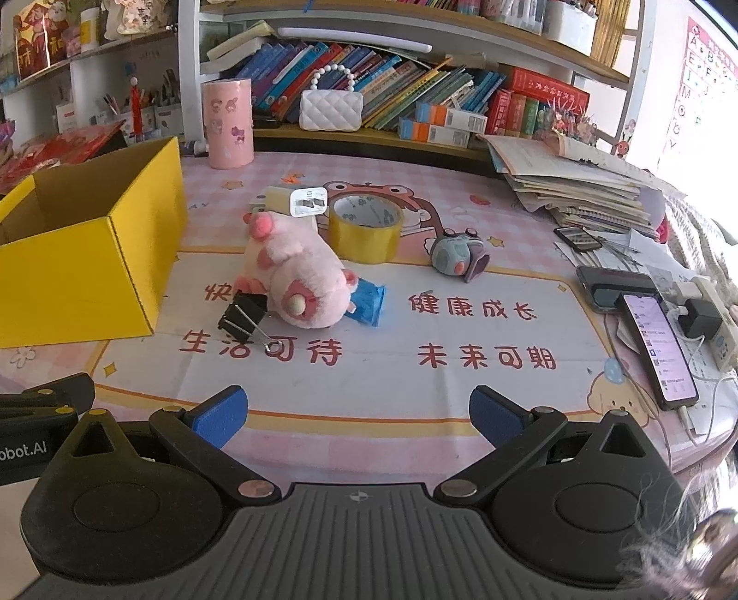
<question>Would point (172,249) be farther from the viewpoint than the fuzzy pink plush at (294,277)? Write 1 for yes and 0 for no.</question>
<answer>1</answer>
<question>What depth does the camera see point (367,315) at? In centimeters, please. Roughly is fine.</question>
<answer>Close to 29 centimeters.</answer>
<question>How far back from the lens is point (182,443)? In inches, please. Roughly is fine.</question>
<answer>It's about 3 inches away.</answer>
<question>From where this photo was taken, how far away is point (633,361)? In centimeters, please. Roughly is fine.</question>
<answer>It's 28 centimeters away.</answer>
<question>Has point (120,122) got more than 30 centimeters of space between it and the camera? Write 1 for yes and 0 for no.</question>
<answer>1</answer>
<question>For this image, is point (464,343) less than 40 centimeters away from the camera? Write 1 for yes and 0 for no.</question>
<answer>1</answer>
